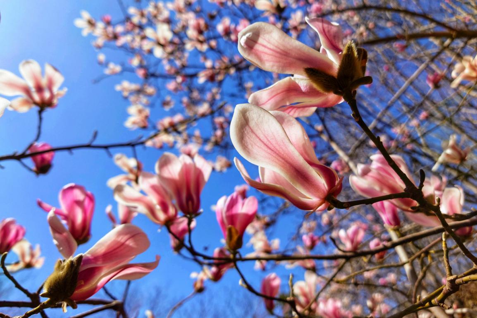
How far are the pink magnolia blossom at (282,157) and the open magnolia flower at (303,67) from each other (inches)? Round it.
2 in.
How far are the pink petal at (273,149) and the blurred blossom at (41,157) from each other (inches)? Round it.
19 in.
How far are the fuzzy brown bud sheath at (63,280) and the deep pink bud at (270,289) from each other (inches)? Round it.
15 in.
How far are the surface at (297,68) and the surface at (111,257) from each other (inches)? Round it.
7 in.
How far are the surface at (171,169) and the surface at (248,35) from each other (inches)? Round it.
9 in.
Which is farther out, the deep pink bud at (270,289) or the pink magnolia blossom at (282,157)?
The deep pink bud.
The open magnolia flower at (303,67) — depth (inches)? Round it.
9 in.
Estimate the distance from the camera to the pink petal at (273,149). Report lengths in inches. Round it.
8 in.
